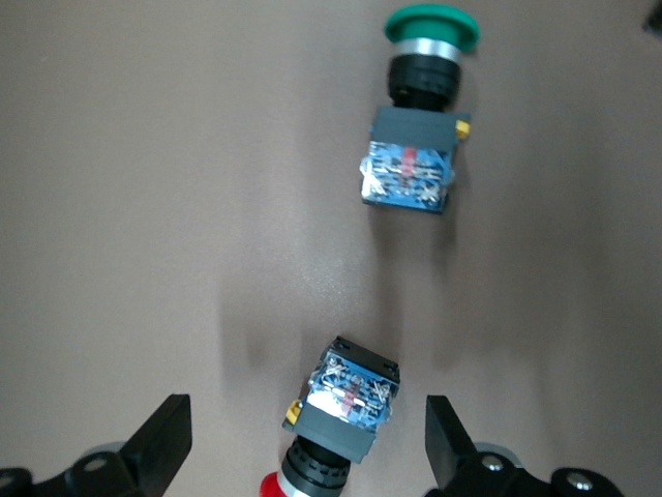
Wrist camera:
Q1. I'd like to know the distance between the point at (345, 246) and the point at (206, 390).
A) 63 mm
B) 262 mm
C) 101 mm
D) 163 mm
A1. C

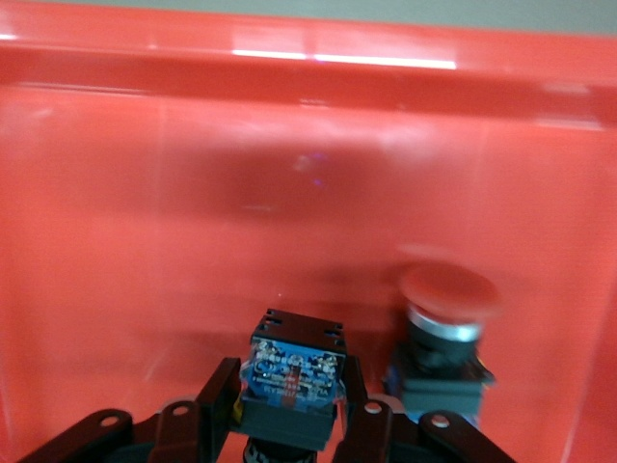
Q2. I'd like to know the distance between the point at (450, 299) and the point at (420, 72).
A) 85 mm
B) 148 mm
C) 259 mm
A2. A

